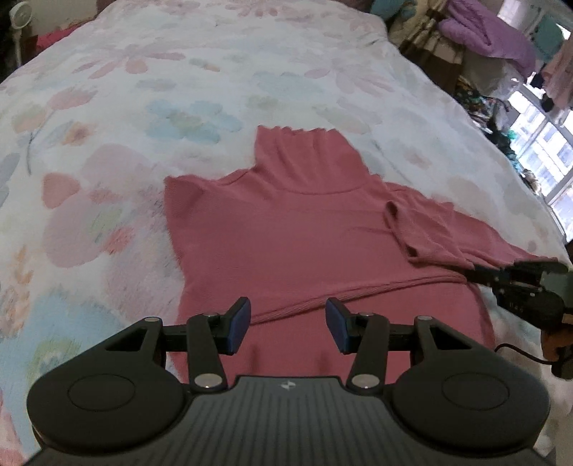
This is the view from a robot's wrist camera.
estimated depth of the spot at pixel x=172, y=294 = 8.2 inches
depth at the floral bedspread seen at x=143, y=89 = 15.4 inches
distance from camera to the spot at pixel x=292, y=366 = 7.5 inches
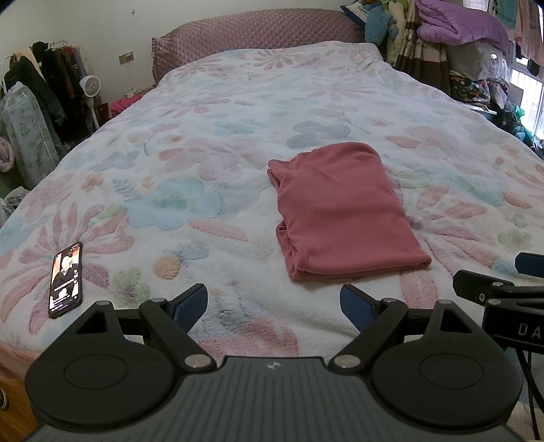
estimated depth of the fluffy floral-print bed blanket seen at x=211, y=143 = 23.1 inches
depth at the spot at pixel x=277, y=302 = 10.2 inches
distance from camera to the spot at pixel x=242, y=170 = 19.3 inches
